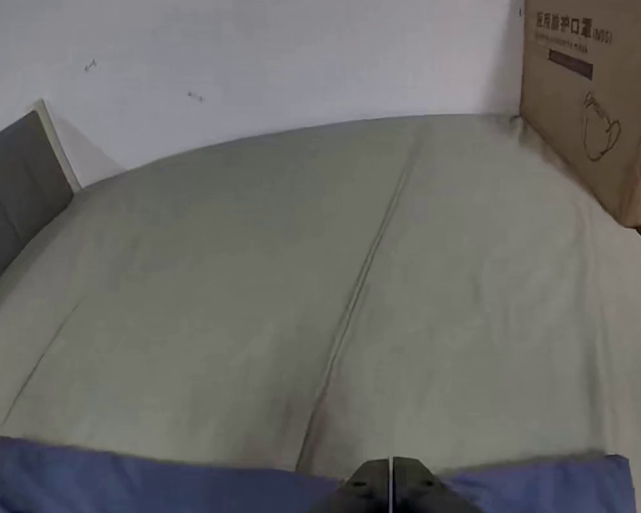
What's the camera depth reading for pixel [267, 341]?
Roughly 396 mm.
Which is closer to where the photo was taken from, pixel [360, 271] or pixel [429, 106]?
That would be pixel [360, 271].
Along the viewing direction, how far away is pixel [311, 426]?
I'd estimate 303 mm.
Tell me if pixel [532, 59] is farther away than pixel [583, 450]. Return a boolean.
true
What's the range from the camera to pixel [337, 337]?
Estimated at 381 mm.
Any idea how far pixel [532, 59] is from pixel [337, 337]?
About 871 mm, straight-line.
